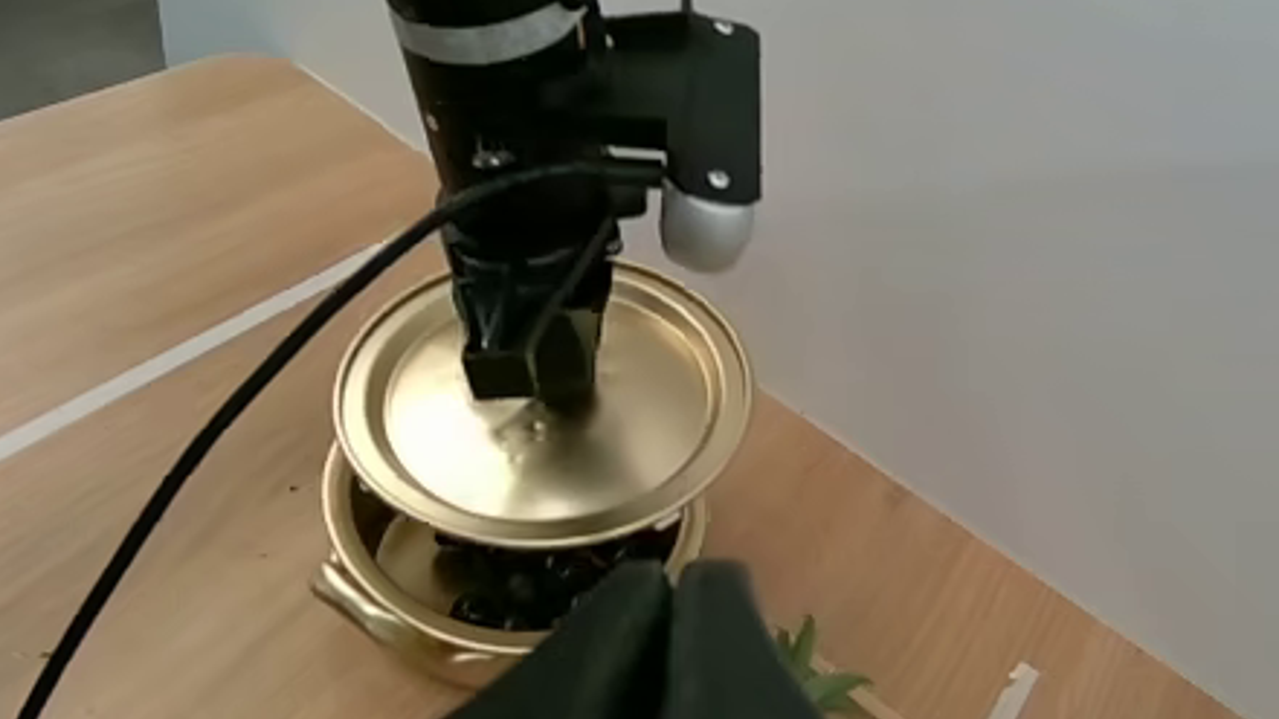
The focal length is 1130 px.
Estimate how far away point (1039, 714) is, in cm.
57.1
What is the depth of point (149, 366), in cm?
57.5
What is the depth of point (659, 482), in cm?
45.5
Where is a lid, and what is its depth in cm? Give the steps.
Location: (488, 471)
Opposite edges: (338, 422), (749, 395)
Size in pixels = √((749 - 338)² + (422 - 395)²) = 412 px
Actual size ≈ 16.9 cm
Depth = focal length · actual size / size in pixels = 1130 · 16.9 / 412 = 46.4 cm
